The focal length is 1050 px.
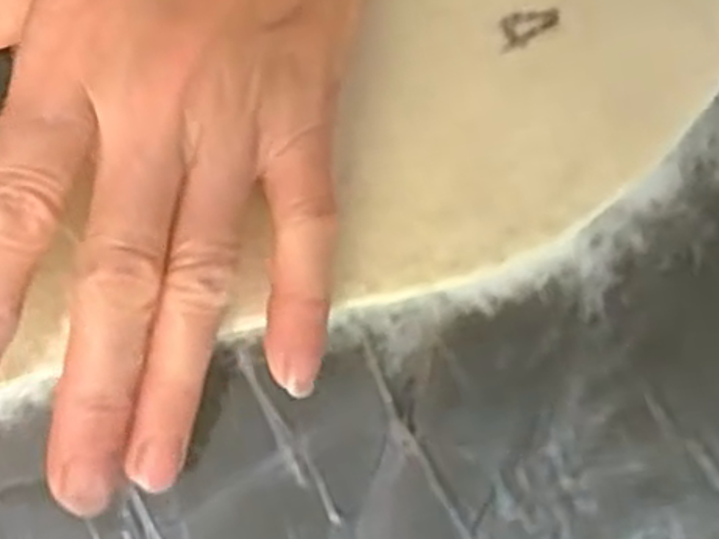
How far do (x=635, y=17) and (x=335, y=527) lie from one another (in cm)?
14.7

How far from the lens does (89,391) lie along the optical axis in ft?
0.724

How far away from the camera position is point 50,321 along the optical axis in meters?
0.238

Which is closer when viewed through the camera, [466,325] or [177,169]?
[177,169]

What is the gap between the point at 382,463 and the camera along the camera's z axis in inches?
10.37

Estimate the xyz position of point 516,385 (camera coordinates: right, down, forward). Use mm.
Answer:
(39, 29, 274)

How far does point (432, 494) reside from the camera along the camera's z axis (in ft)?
0.855

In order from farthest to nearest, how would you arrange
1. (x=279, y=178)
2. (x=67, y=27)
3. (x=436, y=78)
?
(x=436, y=78)
(x=279, y=178)
(x=67, y=27)

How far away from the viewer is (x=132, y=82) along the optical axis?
213mm

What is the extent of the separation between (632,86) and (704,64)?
0.020 metres

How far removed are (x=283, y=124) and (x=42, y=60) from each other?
54 mm

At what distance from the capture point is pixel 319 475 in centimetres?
26.2

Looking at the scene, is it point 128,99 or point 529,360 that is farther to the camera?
point 529,360

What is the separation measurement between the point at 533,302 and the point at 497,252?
0.082 feet

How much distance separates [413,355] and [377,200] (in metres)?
0.041

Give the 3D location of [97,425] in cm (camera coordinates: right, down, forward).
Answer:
(-5.6, 3.4, 22.3)

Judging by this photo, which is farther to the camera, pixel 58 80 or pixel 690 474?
pixel 690 474

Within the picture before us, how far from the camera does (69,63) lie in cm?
21.0

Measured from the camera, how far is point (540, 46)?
27.3cm

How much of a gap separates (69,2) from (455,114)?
10.2 cm

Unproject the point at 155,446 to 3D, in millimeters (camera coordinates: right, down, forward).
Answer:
(-46, 40, 235)

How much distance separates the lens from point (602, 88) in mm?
269

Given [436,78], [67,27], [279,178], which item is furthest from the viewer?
[436,78]
